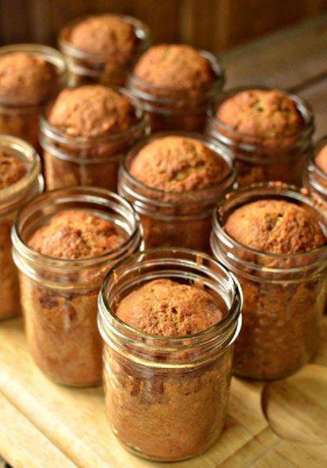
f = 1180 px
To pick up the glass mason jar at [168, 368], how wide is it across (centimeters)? I'd say 7.7 centimeters.
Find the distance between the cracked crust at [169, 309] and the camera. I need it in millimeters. The camera is 712 millimeters from the cracked crust at [169, 309].
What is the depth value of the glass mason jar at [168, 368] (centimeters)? About 69.6 centimeters from the camera.
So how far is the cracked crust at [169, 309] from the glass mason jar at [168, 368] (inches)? Roughly 1.5 inches.
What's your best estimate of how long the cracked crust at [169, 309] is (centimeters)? Around 6.3 centimeters long.
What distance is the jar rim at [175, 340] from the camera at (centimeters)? About 68.6 centimeters from the camera.
